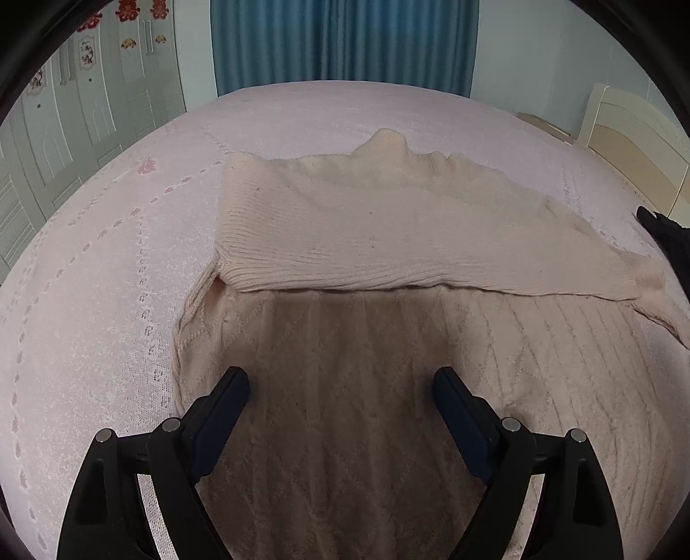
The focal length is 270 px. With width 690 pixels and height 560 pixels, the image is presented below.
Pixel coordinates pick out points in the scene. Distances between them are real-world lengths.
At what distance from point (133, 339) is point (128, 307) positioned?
0.032 meters

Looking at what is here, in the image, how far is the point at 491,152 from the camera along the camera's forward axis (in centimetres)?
35.9

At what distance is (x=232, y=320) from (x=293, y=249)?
52 millimetres

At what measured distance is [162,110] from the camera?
1345 mm

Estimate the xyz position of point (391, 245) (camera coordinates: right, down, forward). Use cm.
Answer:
(2.8, -2.9, 14.9)

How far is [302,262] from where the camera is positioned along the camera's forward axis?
0.143 meters

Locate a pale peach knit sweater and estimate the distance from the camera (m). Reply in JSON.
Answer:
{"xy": [388, 336], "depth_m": 0.129}

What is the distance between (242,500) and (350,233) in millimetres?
149

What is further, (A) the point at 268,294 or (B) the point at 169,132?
(B) the point at 169,132

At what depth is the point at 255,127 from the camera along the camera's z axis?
0.402 metres

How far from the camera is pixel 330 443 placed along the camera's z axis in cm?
9.7

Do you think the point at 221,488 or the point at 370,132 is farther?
the point at 370,132

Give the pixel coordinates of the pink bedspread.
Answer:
(108, 280)

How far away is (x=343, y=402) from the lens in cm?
10.9

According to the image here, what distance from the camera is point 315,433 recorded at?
0.100 meters

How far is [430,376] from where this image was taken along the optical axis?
11.6cm

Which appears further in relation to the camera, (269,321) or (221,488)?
(269,321)

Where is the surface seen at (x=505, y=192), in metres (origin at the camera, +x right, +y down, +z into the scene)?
(0.189, -0.120, 0.249)

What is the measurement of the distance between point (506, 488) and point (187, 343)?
0.149m
